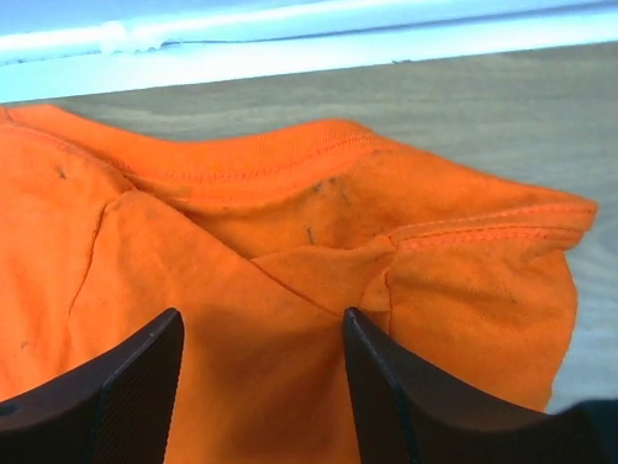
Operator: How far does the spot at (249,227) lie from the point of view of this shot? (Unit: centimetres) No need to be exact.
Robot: About 16 centimetres from the camera.
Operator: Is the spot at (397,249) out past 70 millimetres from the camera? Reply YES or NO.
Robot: YES.
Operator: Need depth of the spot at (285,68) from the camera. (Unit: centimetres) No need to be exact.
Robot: About 18 centimetres.
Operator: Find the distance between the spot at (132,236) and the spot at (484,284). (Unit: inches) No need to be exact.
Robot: Estimated: 5 inches.
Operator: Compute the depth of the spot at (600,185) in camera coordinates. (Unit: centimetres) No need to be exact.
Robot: That's 15 centimetres.
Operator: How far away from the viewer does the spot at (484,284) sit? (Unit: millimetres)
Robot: I'd say 140 millimetres.
